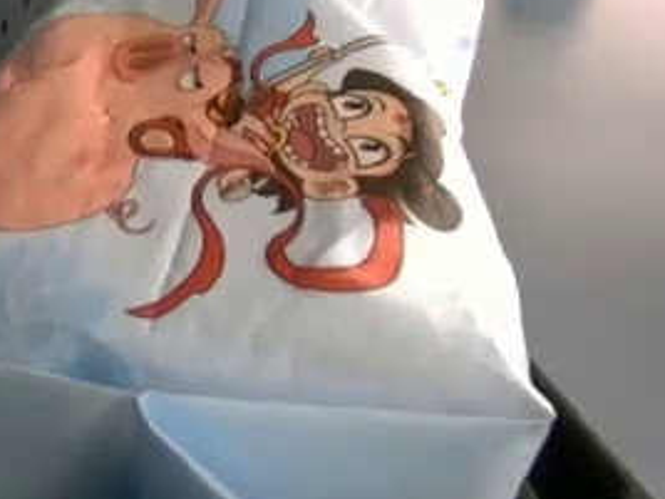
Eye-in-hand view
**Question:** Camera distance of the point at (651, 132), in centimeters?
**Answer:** 33.0

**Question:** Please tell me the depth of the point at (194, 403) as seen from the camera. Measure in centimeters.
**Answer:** 7.3

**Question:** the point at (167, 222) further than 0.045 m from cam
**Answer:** Yes.

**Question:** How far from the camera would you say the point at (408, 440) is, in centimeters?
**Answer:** 7.7

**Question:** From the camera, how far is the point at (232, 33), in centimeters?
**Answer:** 11.2

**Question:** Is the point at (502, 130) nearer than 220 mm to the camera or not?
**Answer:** No.

